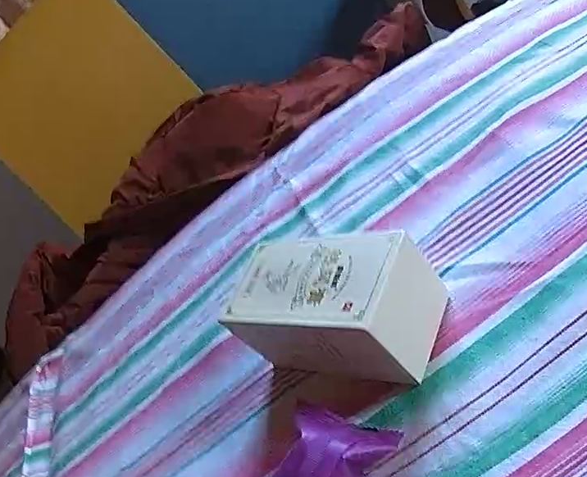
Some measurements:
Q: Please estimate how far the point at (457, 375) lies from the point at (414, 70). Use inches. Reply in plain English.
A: In the real scene, the point at (457, 375) and the point at (414, 70) are separated by 11.6 in, point to point.
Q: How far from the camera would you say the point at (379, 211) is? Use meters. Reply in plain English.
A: From the viewpoint of this photo, the point at (379, 211) is 0.317 m away.
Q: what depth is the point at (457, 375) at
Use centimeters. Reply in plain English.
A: The distance from the camera to the point at (457, 375) is 20.8 cm.
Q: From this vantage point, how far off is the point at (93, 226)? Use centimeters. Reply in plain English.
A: In this image, the depth of the point at (93, 226) is roughly 59.7 cm.
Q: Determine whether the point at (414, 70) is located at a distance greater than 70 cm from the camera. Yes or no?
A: No
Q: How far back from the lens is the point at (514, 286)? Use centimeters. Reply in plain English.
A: The point at (514, 286) sits 22.2 cm from the camera.
